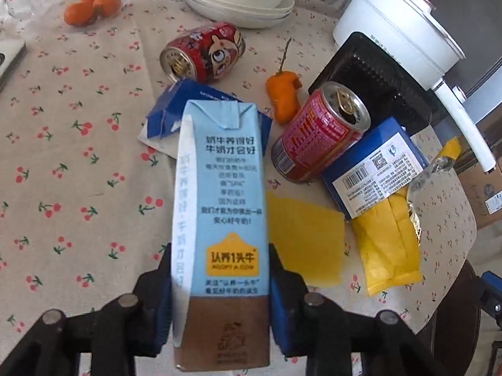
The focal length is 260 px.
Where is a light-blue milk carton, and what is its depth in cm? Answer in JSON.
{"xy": [220, 217], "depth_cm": 9.4}
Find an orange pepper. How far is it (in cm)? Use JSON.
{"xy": [283, 91], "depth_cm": 24.6}
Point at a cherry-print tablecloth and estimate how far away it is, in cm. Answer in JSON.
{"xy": [42, 175], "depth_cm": 16.7}
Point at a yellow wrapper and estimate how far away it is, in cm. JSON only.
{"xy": [388, 246], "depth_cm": 17.5}
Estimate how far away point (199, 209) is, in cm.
9.4
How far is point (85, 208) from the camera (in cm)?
16.8
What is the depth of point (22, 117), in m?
0.179
